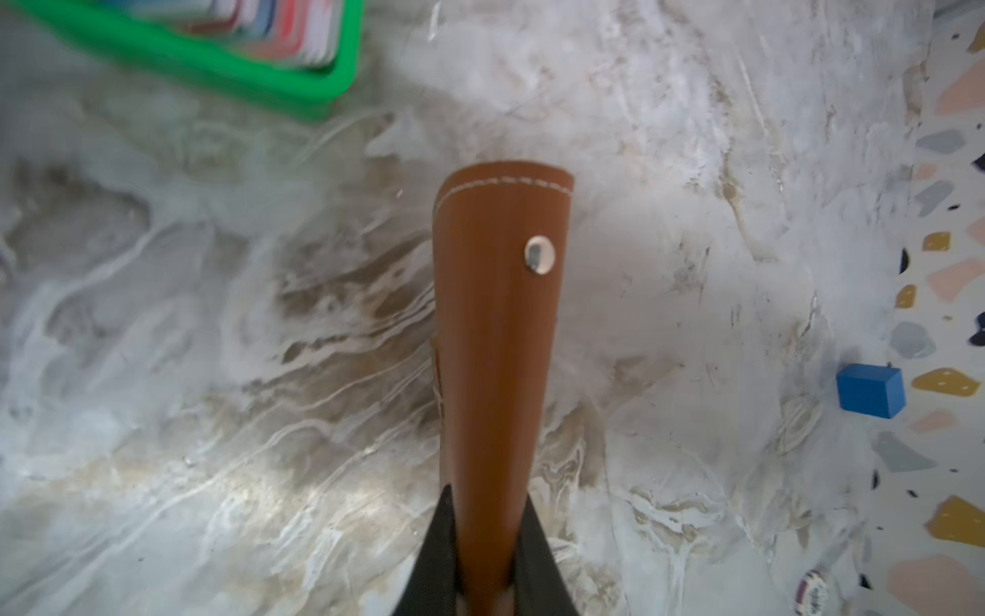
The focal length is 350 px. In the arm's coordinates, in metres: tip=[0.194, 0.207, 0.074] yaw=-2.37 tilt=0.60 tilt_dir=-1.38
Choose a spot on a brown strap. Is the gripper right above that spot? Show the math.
Brown strap: pixel (500, 204)
Spot straight below the gripper: (429, 427)
Offset right in the image ≈ -0.009 m (measured parallel to the ground, though from here the point appears right of the landing spot)
Offset up in the image ≈ 0.067 m
Image right, in the arm's axes = (cos(yaw), sin(yaw)) = (cos(-2.37), sin(-2.37)) = (-0.717, -0.697)
Image up, in the arm's axes = (-sin(yaw), cos(yaw)) = (0.697, -0.717)
Move = offset right * image right + offset up * image up = -0.009 * (-0.717, -0.697) + 0.067 * (0.697, -0.717) = (0.053, -0.042) m
Goal = tip + move = (0.194, 0.207) + (0.053, -0.042) = (0.247, 0.165) m
Distance to move = sqrt(0.053^2 + (-0.042)^2) = 0.068 m
Lined up (within 0.02 m)? 0.068 >= 0.02, so no
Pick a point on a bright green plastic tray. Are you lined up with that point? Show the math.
Bright green plastic tray: pixel (299, 93)
Spot straight below the gripper: (429, 427)
Offset right in the image ≈ -0.048 m
Offset up in the image ≈ 0.108 m
Image right, in the arm's axes = (cos(yaw), sin(yaw)) = (cos(-2.37), sin(-2.37)) = (-0.717, -0.697)
Image up, in the arm's axes = (-sin(yaw), cos(yaw)) = (0.697, -0.717)
Move = offset right * image right + offset up * image up = -0.048 * (-0.717, -0.697) + 0.108 * (0.697, -0.717) = (0.110, -0.044) m
Goal = tip + move = (0.194, 0.207) + (0.110, -0.044) = (0.304, 0.163) m
Distance to move = sqrt(0.110^2 + (-0.044)^2) = 0.118 m
Lined up (within 0.02 m)? 0.118 >= 0.02, so no
